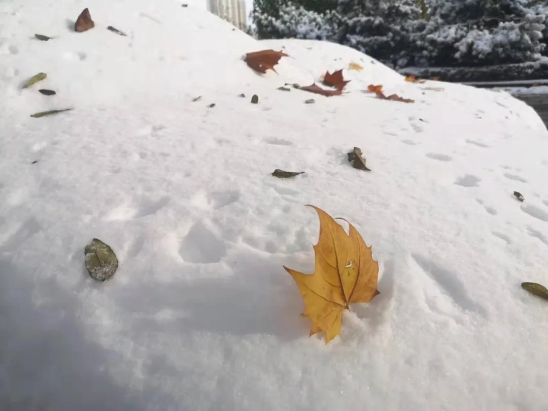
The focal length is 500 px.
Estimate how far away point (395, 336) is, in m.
0.37
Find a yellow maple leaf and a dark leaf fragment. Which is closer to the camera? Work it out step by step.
Yellow maple leaf: pixel (336, 276), depth ≈ 38.5 cm
Dark leaf fragment: pixel (48, 113), depth ≈ 70.5 cm
Comparison: 38.5 < 70.5
Closer to the camera: yellow maple leaf
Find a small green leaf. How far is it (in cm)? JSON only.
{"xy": [100, 260], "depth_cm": 42.6}
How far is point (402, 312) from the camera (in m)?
0.39
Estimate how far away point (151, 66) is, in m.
0.86
